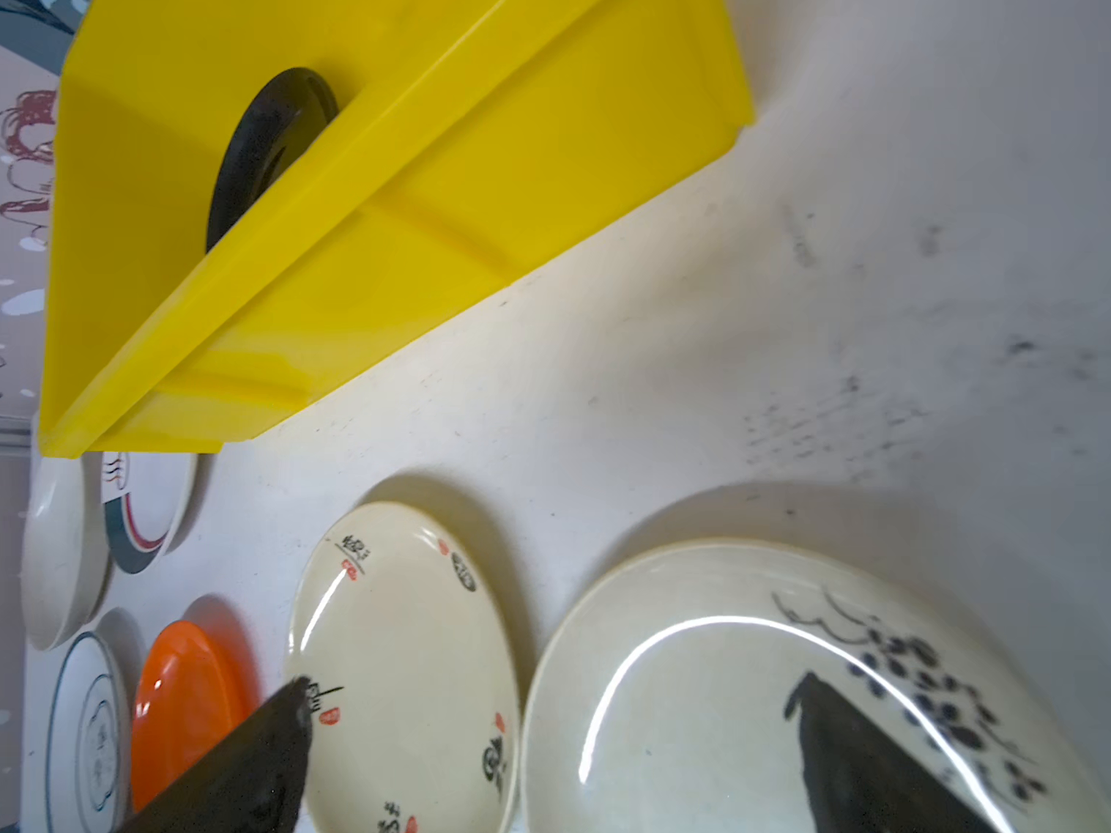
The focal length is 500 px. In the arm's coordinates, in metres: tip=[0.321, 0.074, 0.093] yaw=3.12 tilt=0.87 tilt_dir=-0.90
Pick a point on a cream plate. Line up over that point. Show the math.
Cream plate: pixel (761, 718)
Spot straight below the gripper: (701, 627)
Error right in the picture: about 0.015 m
Error up in the picture: about -0.023 m
Picture right, in the arm's axes = (cos(yaw), sin(yaw)) = (cos(3.12), sin(3.12)) = (-1.000, 0.022)
Picture up, in the arm's axes = (-sin(yaw), cos(yaw)) = (-0.022, -1.000)
Move = error right * picture right + error up * picture up = 0.015 * (-1.000, 0.022) + (-0.023) * (-0.022, -1.000) = (-0.014, 0.023) m
Goal = tip + move = (0.321, 0.074) + (-0.014, 0.023) = (0.307, 0.097) m
Length of the move = sqrt((-0.014)^2 + 0.023^2) = 0.027 m
Already lined up (within 0.02 m)? 0.027 >= 0.02, so no
